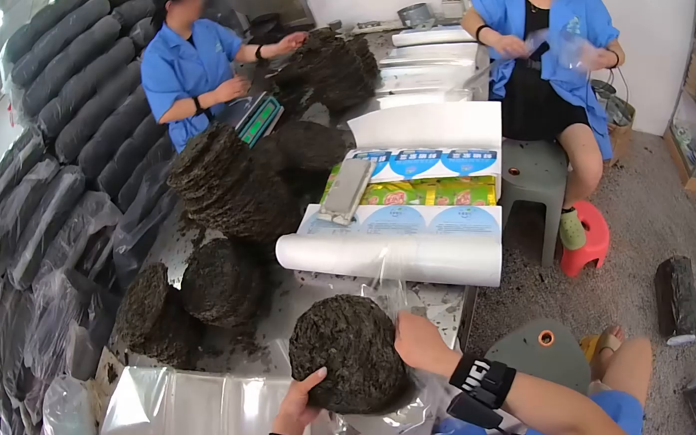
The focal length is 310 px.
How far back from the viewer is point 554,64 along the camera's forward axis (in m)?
0.736

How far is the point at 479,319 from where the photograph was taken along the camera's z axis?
1152mm

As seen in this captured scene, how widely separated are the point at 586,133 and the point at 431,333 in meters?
0.816

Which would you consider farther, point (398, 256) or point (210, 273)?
point (210, 273)

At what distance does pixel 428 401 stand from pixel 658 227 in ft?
5.025

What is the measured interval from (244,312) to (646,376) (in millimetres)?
886

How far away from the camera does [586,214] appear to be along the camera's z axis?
103.4 centimetres

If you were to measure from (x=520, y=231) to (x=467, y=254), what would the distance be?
1.087 m

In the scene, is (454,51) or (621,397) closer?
(621,397)

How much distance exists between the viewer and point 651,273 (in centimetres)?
87.1

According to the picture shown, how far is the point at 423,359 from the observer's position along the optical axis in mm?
388

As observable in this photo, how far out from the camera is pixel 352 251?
1.927 ft

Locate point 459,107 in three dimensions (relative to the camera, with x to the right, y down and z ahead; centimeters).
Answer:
(28.4, -28.9, 72.3)

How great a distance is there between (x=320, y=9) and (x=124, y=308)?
76.17 inches

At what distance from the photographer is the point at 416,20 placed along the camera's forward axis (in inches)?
54.27

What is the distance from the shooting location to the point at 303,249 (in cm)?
64.3

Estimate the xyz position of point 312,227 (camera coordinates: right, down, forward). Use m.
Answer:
(-0.088, 0.025, 0.748)

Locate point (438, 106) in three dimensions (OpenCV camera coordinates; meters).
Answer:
(0.227, -0.290, 0.730)

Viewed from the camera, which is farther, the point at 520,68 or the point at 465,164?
the point at 520,68

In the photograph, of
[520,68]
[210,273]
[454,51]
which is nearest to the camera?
[210,273]

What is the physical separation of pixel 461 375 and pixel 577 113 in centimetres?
100.6

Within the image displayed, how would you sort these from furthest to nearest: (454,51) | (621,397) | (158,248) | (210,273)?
(454,51) > (158,248) > (210,273) > (621,397)

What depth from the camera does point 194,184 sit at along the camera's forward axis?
0.597 metres
